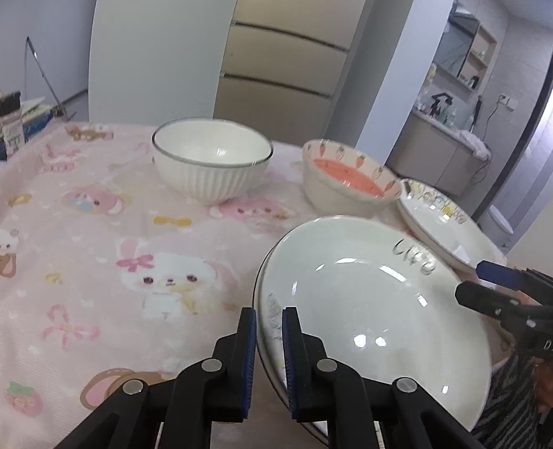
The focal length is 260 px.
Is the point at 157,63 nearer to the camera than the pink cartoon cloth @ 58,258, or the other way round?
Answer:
That's the pink cartoon cloth @ 58,258.
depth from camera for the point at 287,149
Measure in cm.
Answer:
About 40.8 cm.
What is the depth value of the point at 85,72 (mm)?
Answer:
Depth: 2345 mm.
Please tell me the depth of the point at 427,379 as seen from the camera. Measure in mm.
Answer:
151 mm, roughly.
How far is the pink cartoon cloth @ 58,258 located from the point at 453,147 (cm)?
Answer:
I'd say 189.6 cm.
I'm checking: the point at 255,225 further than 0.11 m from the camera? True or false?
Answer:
True.
